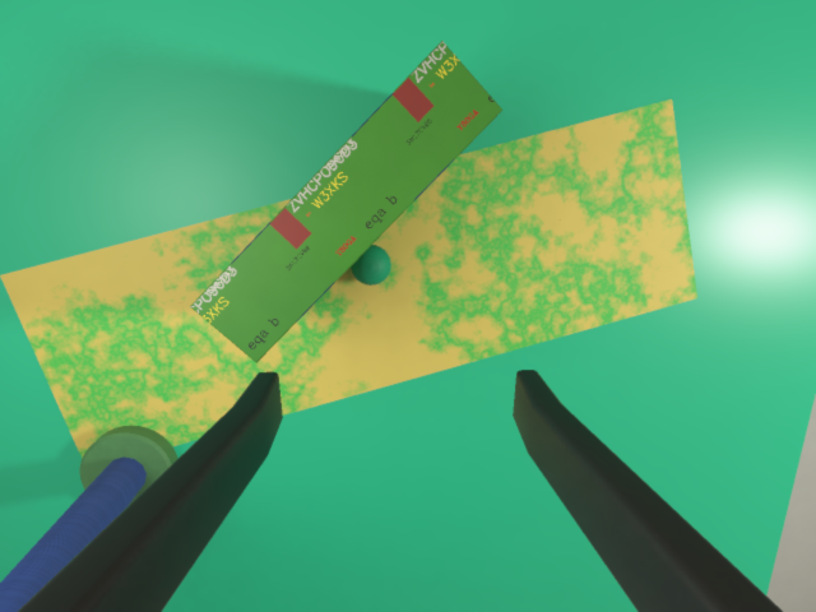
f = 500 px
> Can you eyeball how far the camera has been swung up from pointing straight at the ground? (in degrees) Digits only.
13
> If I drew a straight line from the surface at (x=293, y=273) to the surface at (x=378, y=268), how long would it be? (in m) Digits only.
0.153
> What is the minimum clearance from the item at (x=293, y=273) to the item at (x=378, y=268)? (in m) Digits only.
0.006
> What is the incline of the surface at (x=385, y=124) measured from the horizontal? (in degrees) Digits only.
0
